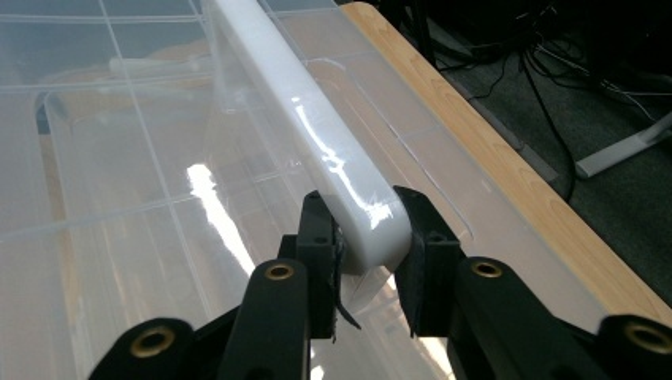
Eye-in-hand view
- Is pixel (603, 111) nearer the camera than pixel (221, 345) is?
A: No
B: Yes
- A
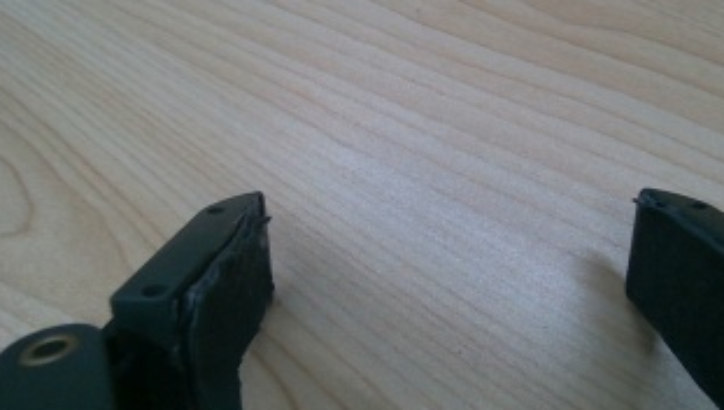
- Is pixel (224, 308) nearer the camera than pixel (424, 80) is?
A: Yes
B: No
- A
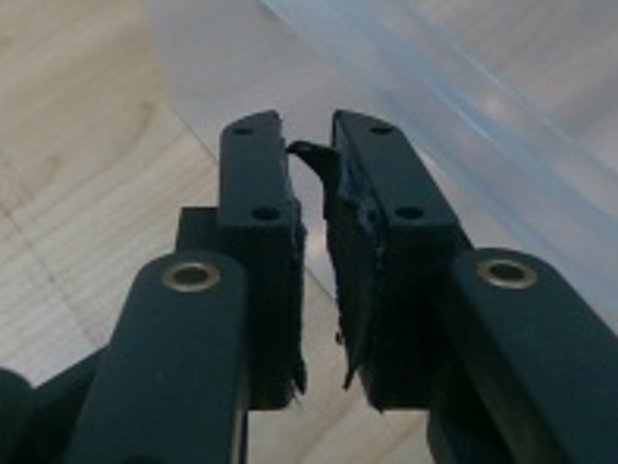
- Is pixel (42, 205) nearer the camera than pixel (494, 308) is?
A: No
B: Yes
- A
